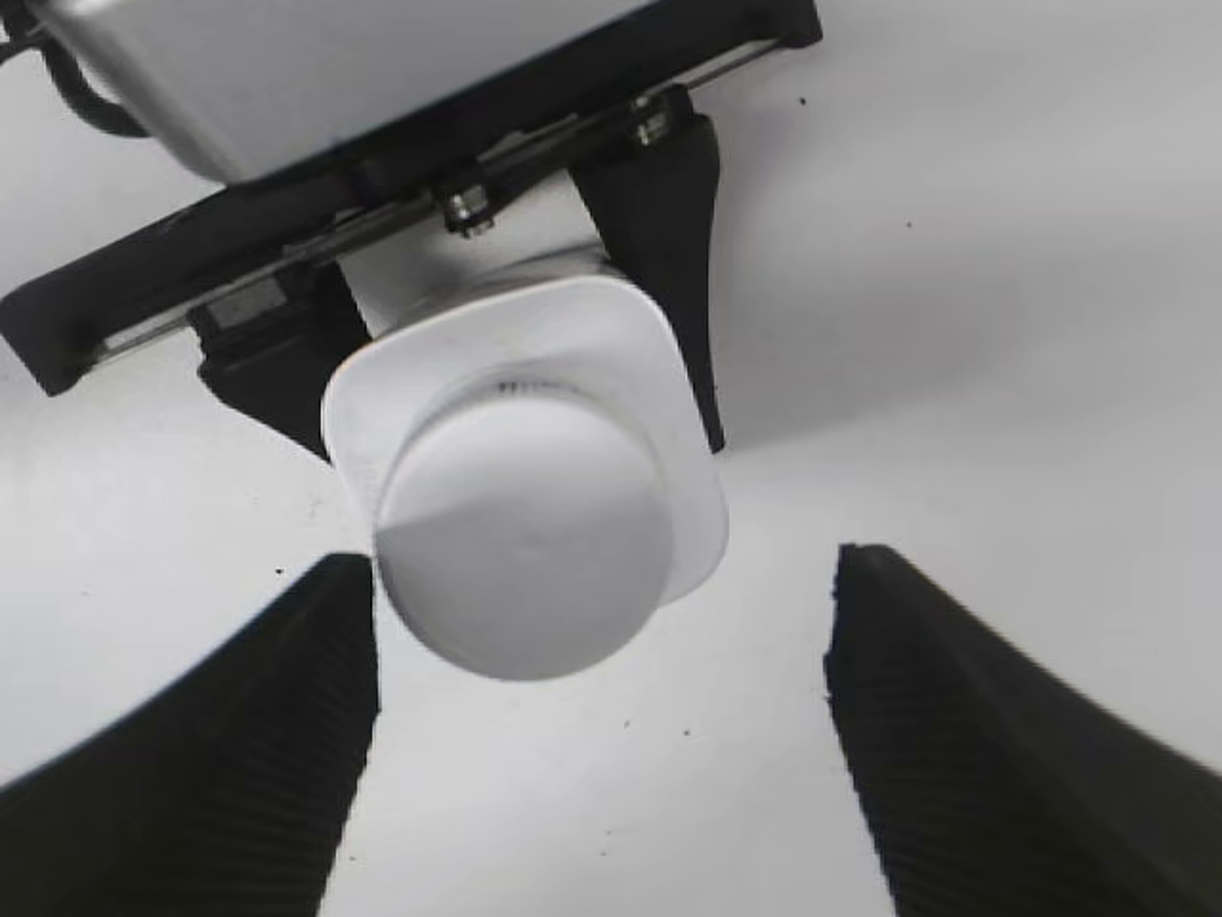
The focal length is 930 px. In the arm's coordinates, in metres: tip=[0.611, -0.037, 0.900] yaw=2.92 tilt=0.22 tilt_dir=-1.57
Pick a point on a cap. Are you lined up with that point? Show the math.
Cap: at (527, 547)
Going straight down, the gripper lands at: (606, 615)
Error right in the image ≈ -0.010 m
Error up in the image ≈ 0.010 m
Image right, in the arm's axes = (cos(yaw), sin(yaw)) = (cos(2.92), sin(2.92)) = (-0.976, 0.220)
Image up, in the arm's axes = (-sin(yaw), cos(yaw)) = (-0.220, -0.976)
Move = error right × image right + error up × image up = -0.010 × (-0.976, 0.220) + 0.010 × (-0.220, -0.976) = (0.008, -0.012) m
Goal = tip + move = (0.611, -0.037) + (0.008, -0.012) = (0.619, -0.049) m
Length of the move = √(0.008² + (-0.012)²) = 0.014 m
Lined up (within 0.02 m)? 0.014 < 0.02, so yes
